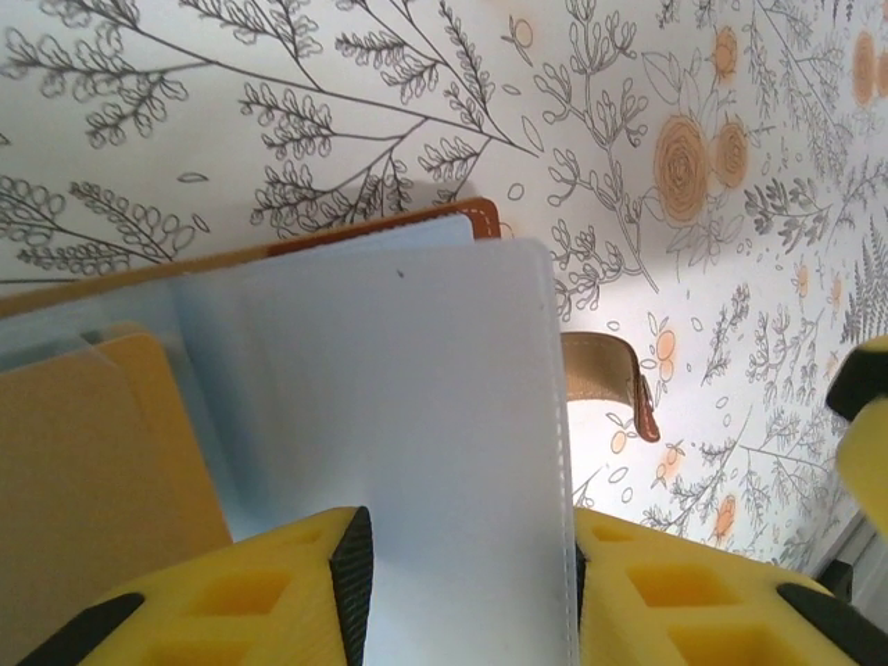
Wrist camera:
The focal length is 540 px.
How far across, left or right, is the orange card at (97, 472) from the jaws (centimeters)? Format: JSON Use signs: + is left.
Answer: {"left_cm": 5.1}
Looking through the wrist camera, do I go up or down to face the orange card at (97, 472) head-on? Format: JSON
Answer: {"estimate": "up"}
